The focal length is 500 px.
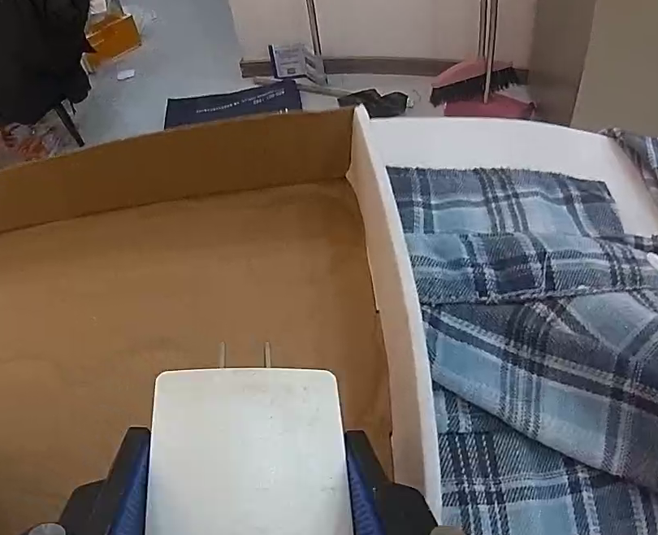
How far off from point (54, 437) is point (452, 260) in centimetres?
16.9

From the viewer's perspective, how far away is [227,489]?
9.8 cm

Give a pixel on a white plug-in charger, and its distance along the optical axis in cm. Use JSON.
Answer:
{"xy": [248, 463], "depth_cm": 10.3}

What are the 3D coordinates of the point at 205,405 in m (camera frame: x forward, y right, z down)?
(0.111, -0.029, 0.032)

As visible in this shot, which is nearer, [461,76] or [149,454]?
[149,454]

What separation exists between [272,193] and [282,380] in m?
0.113

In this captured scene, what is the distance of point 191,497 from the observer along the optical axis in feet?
0.315

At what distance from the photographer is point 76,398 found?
16.7cm

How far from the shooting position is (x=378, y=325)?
0.587 ft

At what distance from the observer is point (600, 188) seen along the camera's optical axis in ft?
0.732

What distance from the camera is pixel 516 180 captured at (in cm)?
22.5

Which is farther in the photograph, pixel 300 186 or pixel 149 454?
pixel 300 186

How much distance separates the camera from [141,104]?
160.6cm

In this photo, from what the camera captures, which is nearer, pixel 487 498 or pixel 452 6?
pixel 487 498

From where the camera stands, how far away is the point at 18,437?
0.517 ft

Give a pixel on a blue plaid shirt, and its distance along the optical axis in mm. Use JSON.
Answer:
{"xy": [634, 357], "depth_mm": 147}

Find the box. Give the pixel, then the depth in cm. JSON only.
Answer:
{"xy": [146, 292], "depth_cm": 19.3}

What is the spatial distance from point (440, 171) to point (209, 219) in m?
0.111

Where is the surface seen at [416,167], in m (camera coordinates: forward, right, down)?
(0.237, 0.043, -0.048)

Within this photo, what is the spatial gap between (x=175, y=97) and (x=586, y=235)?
1.634m
